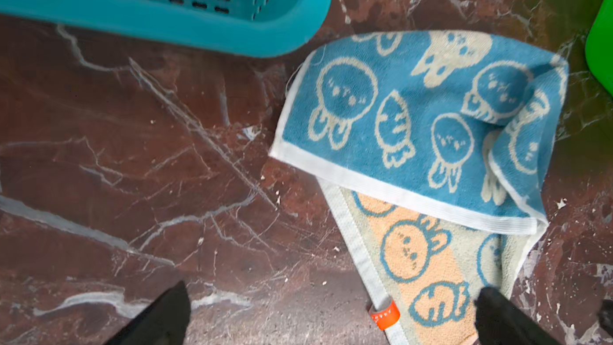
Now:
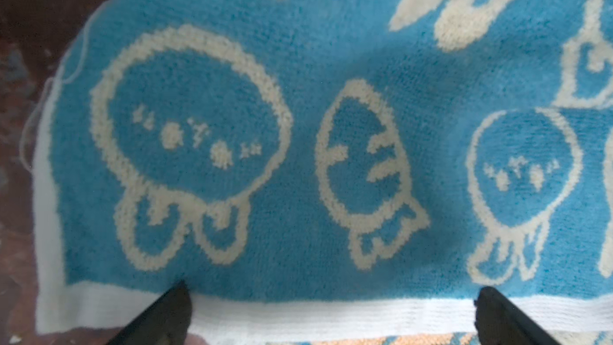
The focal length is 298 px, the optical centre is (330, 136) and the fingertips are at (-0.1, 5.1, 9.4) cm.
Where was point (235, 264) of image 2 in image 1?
[340, 150]
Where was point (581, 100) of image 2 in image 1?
[469, 111]
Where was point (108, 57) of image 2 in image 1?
[328, 60]
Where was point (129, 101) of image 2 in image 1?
[329, 75]
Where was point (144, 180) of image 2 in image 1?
[323, 104]
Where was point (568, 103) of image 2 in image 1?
[465, 111]
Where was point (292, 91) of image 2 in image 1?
[380, 84]
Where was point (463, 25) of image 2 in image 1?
[433, 80]
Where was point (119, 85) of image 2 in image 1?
[329, 70]
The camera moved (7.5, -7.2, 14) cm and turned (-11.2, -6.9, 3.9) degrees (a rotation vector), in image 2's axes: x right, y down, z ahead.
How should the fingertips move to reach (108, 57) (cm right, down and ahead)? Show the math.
Match in image 1: (328, 60)
Lens distortion: small
Without the rotation = (328, 60) rotated by (11.2, 6.9, -3.9) degrees = (358, -8)
Disparity in x = 358 - 108 = 250 px
Pixels from centre = 358 - 330 = 28 px
Depth = (focal length * move right - pixels from centre * move ahead) / disparity = (298 * 7.5 - 28 * 14) / 250 = (2235 - 392) / 250 = 1843 / 250 = 7.4 cm
Right of the camera ≈ -5.5 cm
Down from the camera ≈ -1.8 cm
From the fingertips = (right, down, depth) - fingertips = (-5.5, -1.8, 7.4) - (-0.1, 5.1, 9.4) = (-5.4, -6.9, -2.0) cm
Between the fingers? no
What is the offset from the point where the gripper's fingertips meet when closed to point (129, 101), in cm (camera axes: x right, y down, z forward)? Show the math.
Match in image 1: (329, 75)
Lens distortion: small
Without the rotation = (329, 75) rotated by (11.2, 6.9, -3.9) degrees = (360, 9)
Disparity in x = 360 - 129 = 231 px
Pixels from centre = 360 - 330 = 30 px
Depth = (focal length * move right - pixels from centre * move ahead) / disparity = (298 * 7.5 - 30 * 14) / 231 = (2235 - 420) / 231 = 1815 / 231 = 7.9 cm
Right of the camera = (x - centre x) * depth / focal length = (129 - 330) * 7.9 / 298 = -5.3 cm
Down from the camera = (y - centre y) * depth / focal length = (101 - 136) * 7.9 / 298 = -0.9 cm
From the fingertips = (right, down, depth) - fingertips = (-5.3, -0.9, 7.9) - (-0.1, 5.1, 9.4) = (-5.2, -6.0, -1.5) cm
Between the fingers? no
